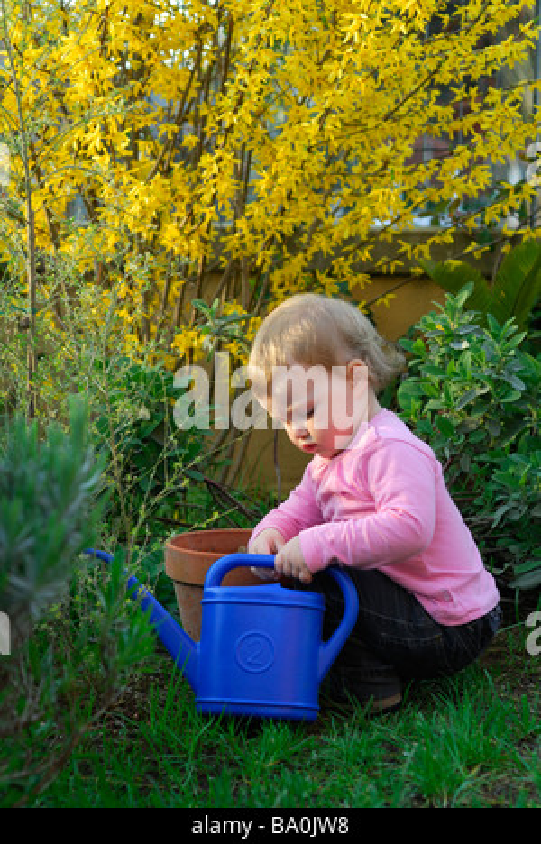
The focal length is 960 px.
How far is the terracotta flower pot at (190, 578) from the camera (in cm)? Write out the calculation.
Edge pixels: (197, 531), (197, 641)
Actual size ≈ 26.6 cm
Apparent size = 641 - 531 = 110 px
Distance = focal length × actual size / apparent size = 960 × 26.6 / 110 = 232.1 cm
